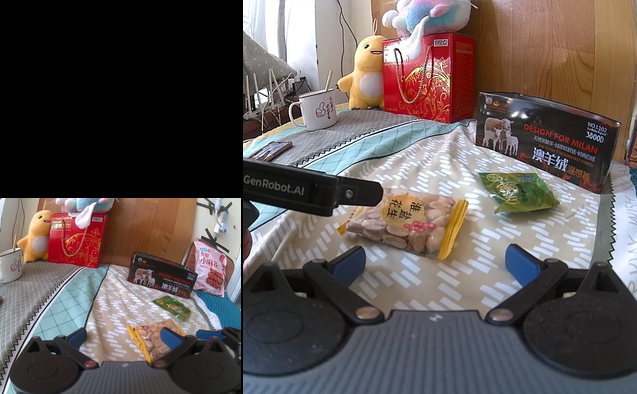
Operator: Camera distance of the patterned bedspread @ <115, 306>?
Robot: 22.5 centimetres.
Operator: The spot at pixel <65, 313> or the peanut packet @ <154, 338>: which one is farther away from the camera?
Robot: The spot at pixel <65, 313>.
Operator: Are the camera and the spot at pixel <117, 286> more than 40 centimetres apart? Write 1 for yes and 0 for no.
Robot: 0
